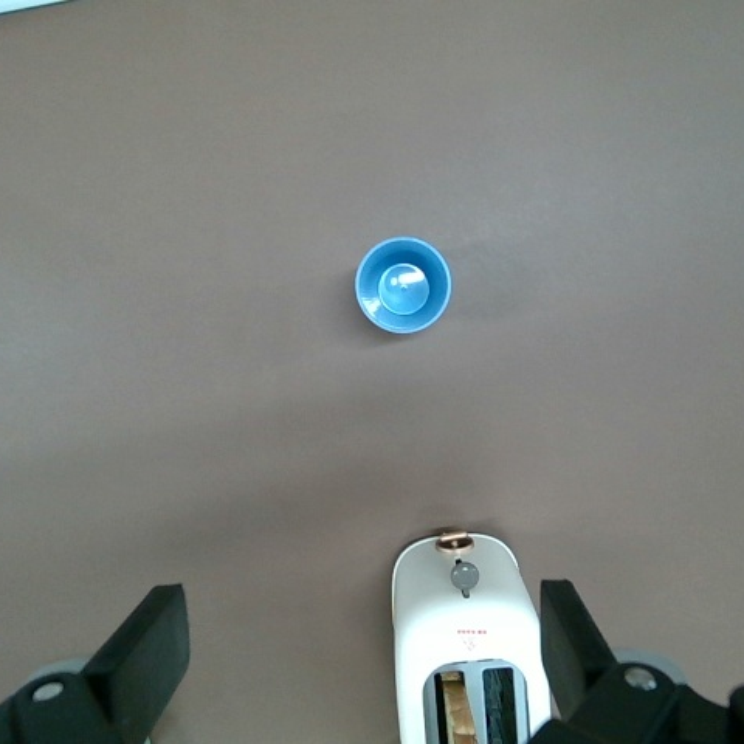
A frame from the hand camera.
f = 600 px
Along where the gripper points, the separation between its tips and the bowl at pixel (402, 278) is 428mm.
The left-right offset of the bowl with respect to the end effector is 13mm right.
In the tool frame, the up-or-down offset from the tool line to the bowl is 103mm up.
